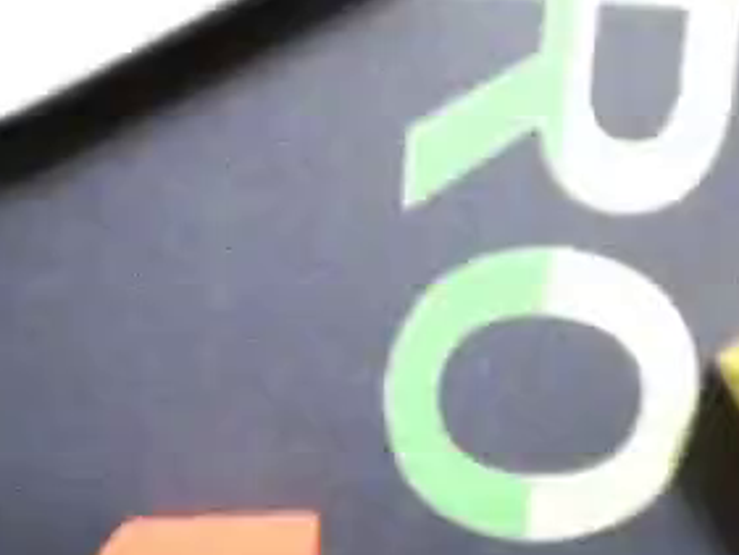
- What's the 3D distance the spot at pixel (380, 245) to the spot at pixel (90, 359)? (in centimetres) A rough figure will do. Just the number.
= 4
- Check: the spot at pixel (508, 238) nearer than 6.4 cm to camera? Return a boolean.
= False
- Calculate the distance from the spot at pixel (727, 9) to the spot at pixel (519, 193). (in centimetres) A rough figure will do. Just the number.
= 3
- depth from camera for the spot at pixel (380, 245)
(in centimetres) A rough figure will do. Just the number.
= 12
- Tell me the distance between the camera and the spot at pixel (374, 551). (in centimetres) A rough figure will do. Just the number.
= 12
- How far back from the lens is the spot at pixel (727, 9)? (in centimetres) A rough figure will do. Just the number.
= 12
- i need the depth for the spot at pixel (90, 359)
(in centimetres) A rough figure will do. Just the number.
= 12
